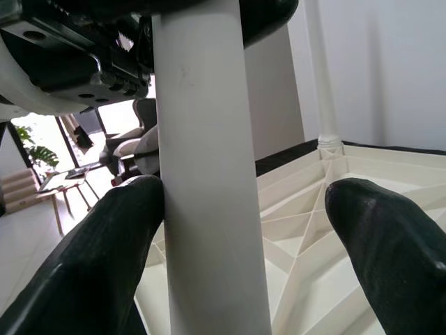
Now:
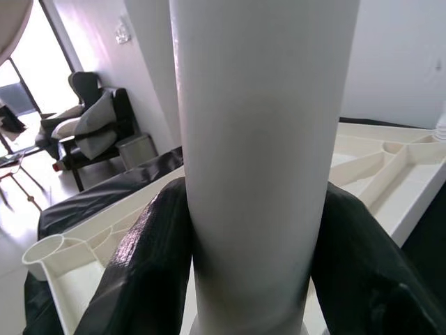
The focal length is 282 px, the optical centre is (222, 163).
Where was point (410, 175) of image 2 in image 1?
out of view
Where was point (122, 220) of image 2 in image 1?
hidden
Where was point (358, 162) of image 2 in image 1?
[426, 193]
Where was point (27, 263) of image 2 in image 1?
hidden
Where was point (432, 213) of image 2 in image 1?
out of view
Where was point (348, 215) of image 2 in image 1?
on the gripper
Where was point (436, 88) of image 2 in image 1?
out of view
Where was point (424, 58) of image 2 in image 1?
out of view
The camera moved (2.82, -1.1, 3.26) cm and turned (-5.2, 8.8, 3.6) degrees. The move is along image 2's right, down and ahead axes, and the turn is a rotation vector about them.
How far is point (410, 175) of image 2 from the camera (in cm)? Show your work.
Match in image 1: out of view, so can't triangulate
Depth by eye ~ 32.8 cm
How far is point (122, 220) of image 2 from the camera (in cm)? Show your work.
Match in image 1: hidden, so can't triangulate
Depth by eye ~ 37.8 cm
